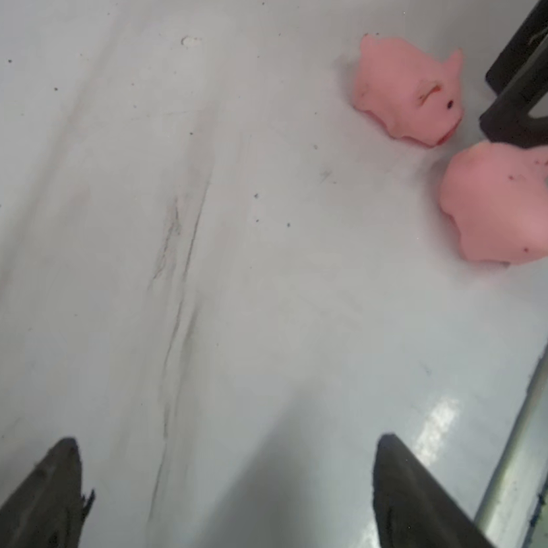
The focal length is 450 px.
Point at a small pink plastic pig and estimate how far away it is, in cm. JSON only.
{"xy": [497, 200], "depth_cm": 14.8}
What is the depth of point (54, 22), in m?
0.20
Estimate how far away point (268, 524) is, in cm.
11.5
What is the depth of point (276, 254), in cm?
15.3
